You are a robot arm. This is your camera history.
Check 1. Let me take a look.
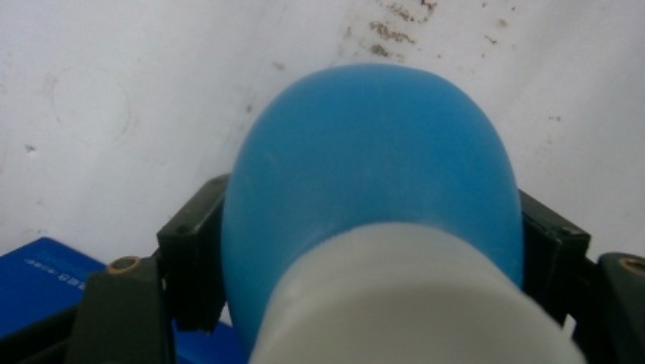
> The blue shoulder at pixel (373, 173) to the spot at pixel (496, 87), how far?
Just about 6.8 inches.
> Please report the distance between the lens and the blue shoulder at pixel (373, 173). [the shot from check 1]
Looks like 2.7 inches.
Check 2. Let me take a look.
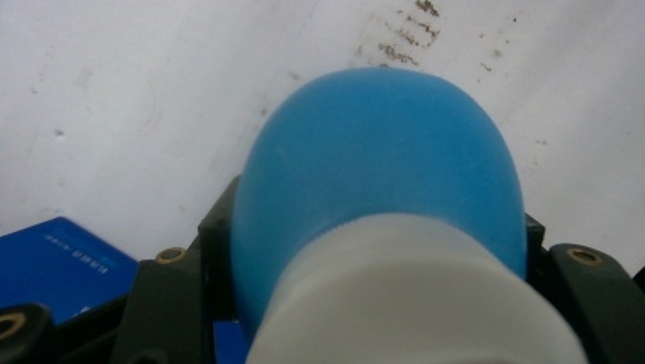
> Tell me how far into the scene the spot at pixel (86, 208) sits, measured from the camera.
Looks like 9.7 inches.
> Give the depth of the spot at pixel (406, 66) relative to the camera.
8.6 inches, roughly.
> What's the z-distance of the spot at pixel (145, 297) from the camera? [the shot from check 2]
2.8 inches from the camera.
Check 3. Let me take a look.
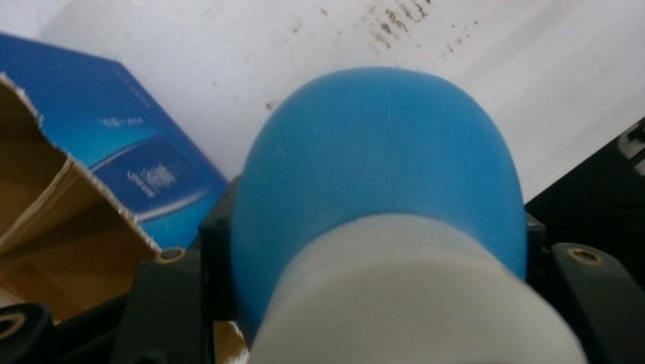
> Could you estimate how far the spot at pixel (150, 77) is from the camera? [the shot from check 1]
The depth is 8.0 inches.
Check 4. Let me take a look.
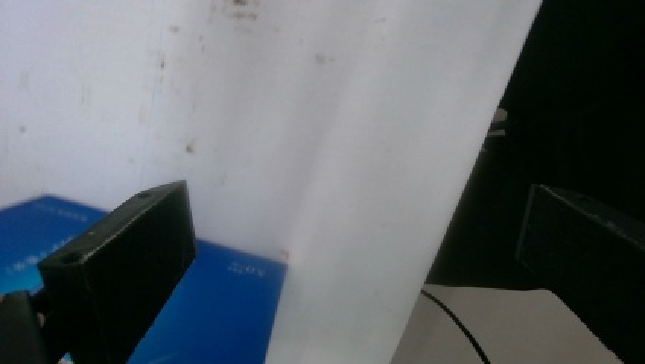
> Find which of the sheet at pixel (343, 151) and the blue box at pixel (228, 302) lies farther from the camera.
That's the sheet.
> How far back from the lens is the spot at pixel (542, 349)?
Looks like 43.6 inches.
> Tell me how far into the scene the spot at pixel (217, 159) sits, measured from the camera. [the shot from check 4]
It's 12.1 inches away.
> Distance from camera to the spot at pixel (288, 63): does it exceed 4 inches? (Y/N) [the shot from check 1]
Y
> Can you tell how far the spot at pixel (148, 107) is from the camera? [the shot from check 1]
8.2 inches, roughly.
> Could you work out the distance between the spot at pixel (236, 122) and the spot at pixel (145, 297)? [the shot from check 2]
Just about 6.8 inches.
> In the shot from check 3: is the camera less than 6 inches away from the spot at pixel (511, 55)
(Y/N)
N
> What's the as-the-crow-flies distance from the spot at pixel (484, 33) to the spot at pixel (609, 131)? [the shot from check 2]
Roughly 4.3 inches.
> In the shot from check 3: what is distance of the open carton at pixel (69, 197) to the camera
Maybe 8.6 inches.
